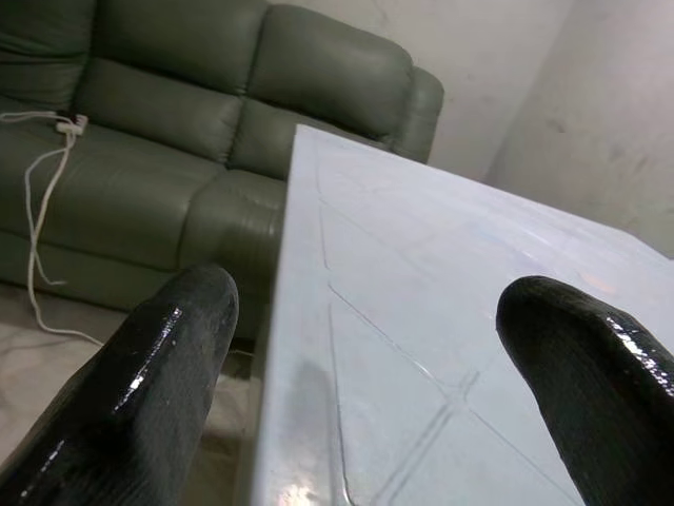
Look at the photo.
**How far back from the lens is the spot at <657, 257>? Report lengths in mm. Roughly is fine. Number only.**
780

**Could you estimate how far the spot at <588, 482> is from the camera? Report lengths in mm. Roughly is fine. Number only.**
72

**Would the spot at <548, 312> be more than 50 mm from the camera in this shot?**
yes

**what is distance of the spot at <477, 191> to the camera
Report lengths in mm. Roughly is fine. Number only.**
766

**Quick one: depth of the spot at <463, 255>? Report lengths in mm. Roughly is fine. Number only.**
438

**How much larger is the depth of the spot at <384, 280> than that of the spot at <255, 436>? Report lengths in mm. Roughly is fine. Number only.**
155

